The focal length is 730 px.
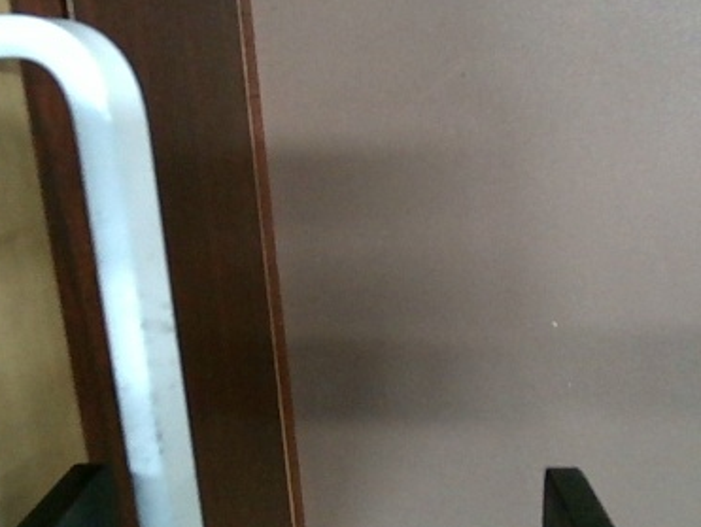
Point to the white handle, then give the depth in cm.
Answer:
(133,337), 13.7 cm

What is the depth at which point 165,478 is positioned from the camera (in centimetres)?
14.4

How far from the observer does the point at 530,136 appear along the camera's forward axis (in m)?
0.26

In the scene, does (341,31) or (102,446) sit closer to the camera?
(102,446)

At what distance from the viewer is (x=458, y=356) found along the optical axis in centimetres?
28.7

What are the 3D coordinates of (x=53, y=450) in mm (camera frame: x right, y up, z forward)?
(-63, -40, 160)

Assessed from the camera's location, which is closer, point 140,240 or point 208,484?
point 140,240

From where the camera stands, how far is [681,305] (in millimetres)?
259

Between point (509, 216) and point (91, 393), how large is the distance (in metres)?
0.16

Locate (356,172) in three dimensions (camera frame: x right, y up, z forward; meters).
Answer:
(0.002, 0.035, 0.279)

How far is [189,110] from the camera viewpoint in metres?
0.23

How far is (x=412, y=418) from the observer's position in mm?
300

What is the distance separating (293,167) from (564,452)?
0.15 meters

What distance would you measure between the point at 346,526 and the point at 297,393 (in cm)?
6.3

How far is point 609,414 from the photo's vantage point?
0.28m

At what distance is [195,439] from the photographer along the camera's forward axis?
23.0 cm

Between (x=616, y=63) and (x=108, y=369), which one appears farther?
(x=616, y=63)

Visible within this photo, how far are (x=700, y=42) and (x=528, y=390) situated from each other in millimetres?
140
